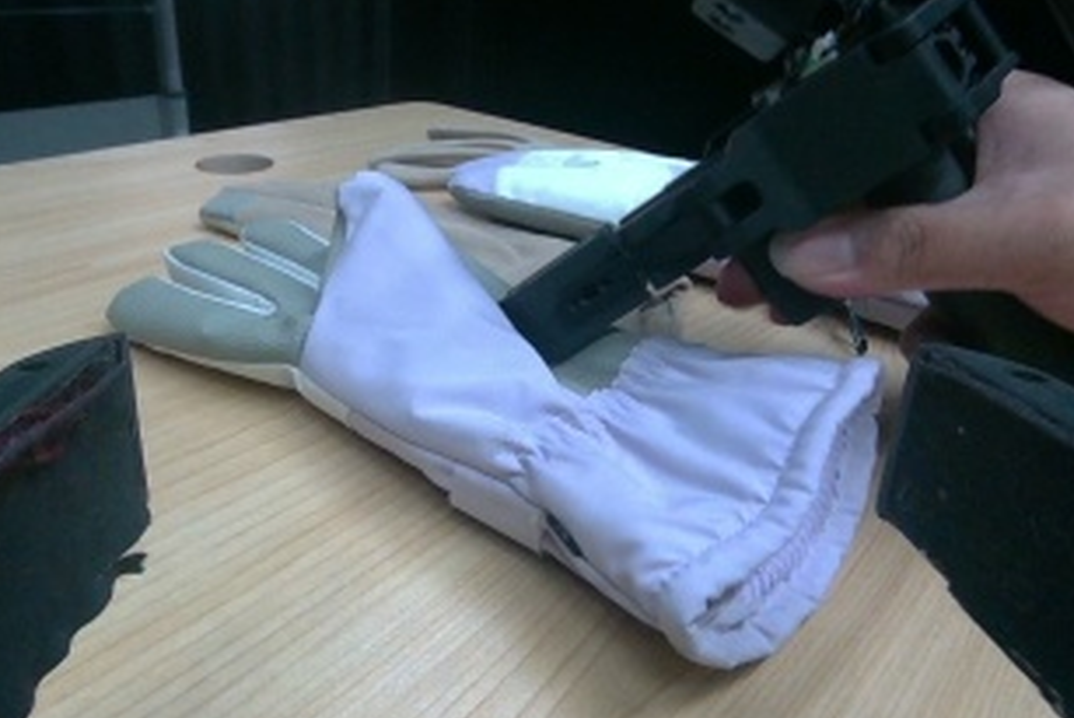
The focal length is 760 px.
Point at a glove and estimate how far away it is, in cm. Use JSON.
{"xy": [666, 464], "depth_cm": 18.2}
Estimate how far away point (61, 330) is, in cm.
28.1
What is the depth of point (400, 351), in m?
0.209
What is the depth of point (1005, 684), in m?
0.159
